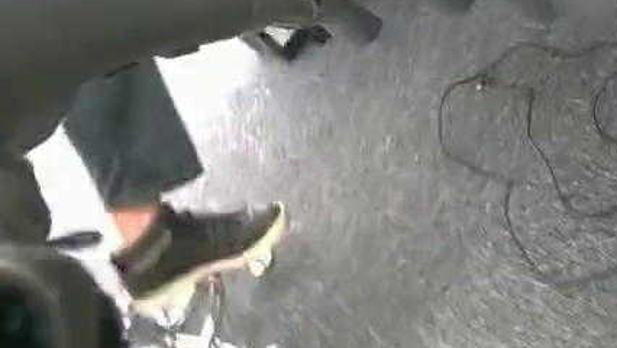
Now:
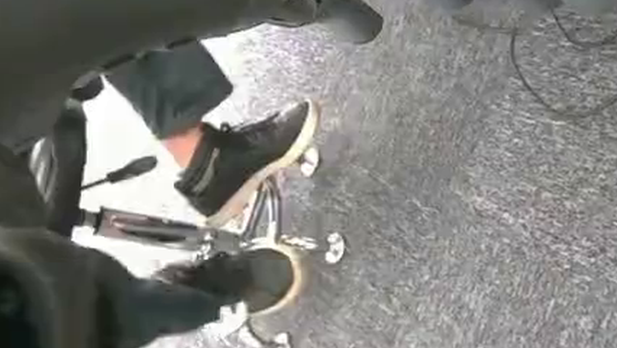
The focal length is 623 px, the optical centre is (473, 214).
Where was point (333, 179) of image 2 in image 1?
[283, 285]
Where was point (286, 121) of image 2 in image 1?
[251, 221]
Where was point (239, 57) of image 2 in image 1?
[206, 134]
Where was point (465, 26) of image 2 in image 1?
[455, 163]
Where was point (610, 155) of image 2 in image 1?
[592, 332]
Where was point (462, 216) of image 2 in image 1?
out of view
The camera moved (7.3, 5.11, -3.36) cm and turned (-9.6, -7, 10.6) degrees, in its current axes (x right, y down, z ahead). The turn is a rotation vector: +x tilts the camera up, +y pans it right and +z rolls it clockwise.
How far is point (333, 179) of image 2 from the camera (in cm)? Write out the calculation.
Match in image 1: (283, 285)
Lens distortion: small
Corrected for the turn = (283, 285) rotated by (9.6, 7, -10.6) degrees = (371, 206)
Shift in x = 371 - 333 = 38 px
Pixels from centre = 371 - 473 = -102 px
Depth = (focal length * move right - pixels from centre * move ahead) / shift = (623 * 7.3 - (-102) * (-3.36)) / 38 = (4547.9 - 342.72) / 38 = 4205.18 / 38 = 110.7 cm
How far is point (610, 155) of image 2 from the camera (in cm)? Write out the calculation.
Match in image 1: (592, 332)
Lens distortion: small
Corrected for the turn = (592, 332) rotated by (9.6, 7, -10.6) degrees = (681, 197)
Shift in x = 681 - 610 = 71 px
Pixels from centre = 681 - 473 = 208 px
Depth = (focal length * move right - pixels from centre * move ahead) / shift = (623 * 7.3 - 208 * (-3.36)) / 71 = (4547.9 - (-698.88)) / 71 = 5246.78 / 71 = 73.9 cm
